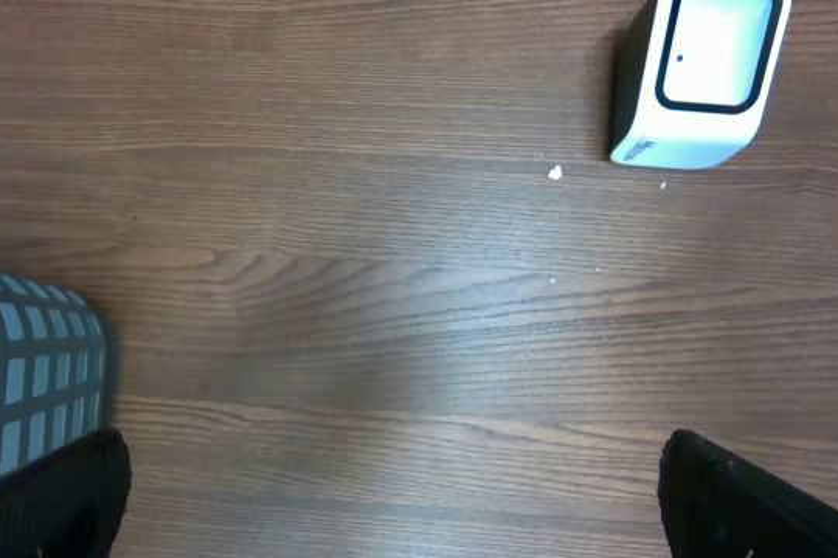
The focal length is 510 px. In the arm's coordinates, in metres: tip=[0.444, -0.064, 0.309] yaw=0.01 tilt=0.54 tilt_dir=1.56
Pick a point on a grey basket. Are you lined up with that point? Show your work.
Grey basket: pixel (0, 341)
Going straight down, the gripper lands at: (380, 356)
Offset right in the picture ≈ -0.196 m
Offset up in the picture ≈ 0.015 m
Picture right, in the arm's axes = (cos(yaw), sin(yaw)) = (cos(0.01), sin(0.01)) = (1.000, 0.010)
Picture up, in the arm's axes = (-sin(yaw), cos(yaw)) = (-0.010, 1.000)
Move = offset right × picture right + offset up × picture up = -0.196 × (1.000, 0.010) + 0.015 × (-0.010, 1.000) = (-0.196, 0.013) m
Goal = tip + move = (0.444, -0.064) + (-0.196, 0.013) = (0.248, -0.051) m
Distance to move = √((-0.196)² + 0.013²) = 0.196 m
Lined up (within 0.02 m)? 0.196 ≥ 0.02, so no
